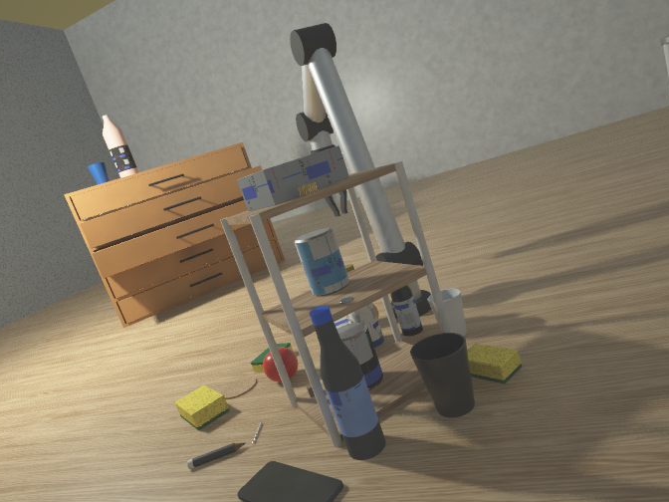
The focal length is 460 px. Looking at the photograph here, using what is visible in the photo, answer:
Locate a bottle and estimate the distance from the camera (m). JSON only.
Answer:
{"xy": [406, 311], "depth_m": 1.026}

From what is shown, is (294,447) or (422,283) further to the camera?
(422,283)

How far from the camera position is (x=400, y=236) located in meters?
1.138

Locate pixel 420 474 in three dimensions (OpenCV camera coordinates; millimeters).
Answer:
(115, 297, 616)

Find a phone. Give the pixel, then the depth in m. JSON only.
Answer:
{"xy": [289, 485], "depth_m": 0.669}

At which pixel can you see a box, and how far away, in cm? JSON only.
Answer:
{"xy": [292, 177], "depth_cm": 74.1}

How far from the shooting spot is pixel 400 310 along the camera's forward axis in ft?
3.378

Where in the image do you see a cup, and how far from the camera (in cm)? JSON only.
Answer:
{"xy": [445, 373], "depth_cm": 68.1}

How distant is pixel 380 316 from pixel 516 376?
19.46 inches

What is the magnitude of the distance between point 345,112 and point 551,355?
699 millimetres

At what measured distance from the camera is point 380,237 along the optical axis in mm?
1133

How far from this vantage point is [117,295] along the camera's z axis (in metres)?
2.095

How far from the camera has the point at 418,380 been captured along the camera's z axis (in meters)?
0.821

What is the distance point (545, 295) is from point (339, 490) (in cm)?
64.0

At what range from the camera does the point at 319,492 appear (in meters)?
0.634

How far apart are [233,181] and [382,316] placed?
115.5 centimetres

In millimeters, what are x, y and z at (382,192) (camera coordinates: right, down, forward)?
(118, -142, 1132)

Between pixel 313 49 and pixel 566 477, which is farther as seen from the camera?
pixel 313 49

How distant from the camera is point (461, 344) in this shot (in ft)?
2.382

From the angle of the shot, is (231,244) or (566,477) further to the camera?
(231,244)

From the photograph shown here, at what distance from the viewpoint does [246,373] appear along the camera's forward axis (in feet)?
3.755
